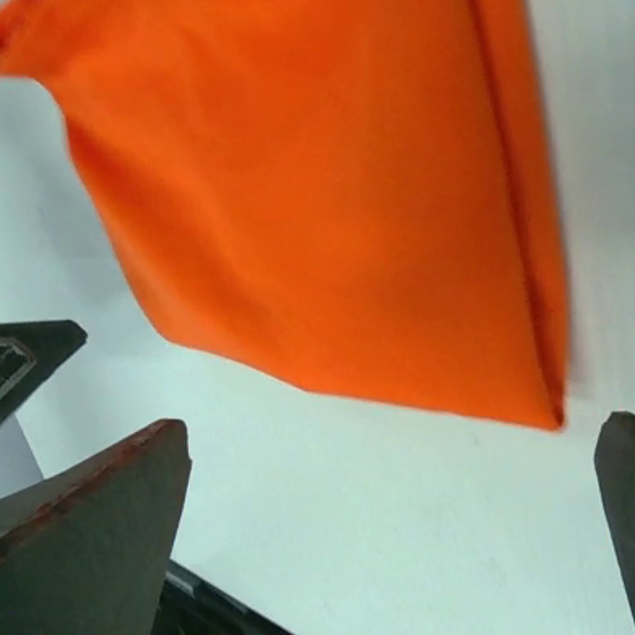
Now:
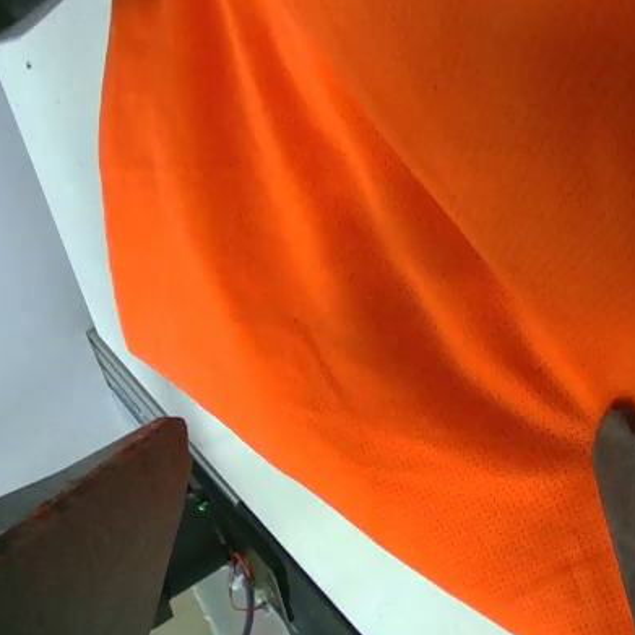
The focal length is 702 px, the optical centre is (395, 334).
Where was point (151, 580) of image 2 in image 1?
on the gripper
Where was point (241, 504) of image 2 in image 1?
[200, 588]
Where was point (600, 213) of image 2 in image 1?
[315, 12]
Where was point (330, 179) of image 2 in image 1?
[182, 113]
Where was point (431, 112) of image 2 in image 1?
[219, 5]
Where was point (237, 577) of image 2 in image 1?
out of view
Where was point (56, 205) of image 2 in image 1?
out of view
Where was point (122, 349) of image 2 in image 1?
hidden
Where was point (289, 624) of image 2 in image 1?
out of view
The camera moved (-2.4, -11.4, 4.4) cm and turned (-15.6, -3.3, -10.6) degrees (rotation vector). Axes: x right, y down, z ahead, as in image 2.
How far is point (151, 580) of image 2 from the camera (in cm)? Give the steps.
In image 1: it moves with the camera, so can't triangulate
Estimated depth ≈ 12.6 cm
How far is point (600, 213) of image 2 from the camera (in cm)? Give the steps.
In image 1: (315, 12)
Lens distortion: small
Corrected for the turn = (315, 12) rotated by (15.6, 3.3, 10.6) degrees = (436, -266)
Disparity in y = -266 - 213 = -479 px
Pixels from centre = -266 - 334 = -600 px
Depth = (focal length · move down - pixels from centre · move ahead) / disparity = (702 · (-11.4) - (-600) · 4.4) / (-479) = (-8002.8 - (-2640)) / (-479) = -5362.8 / (-479) = 11.2 cm
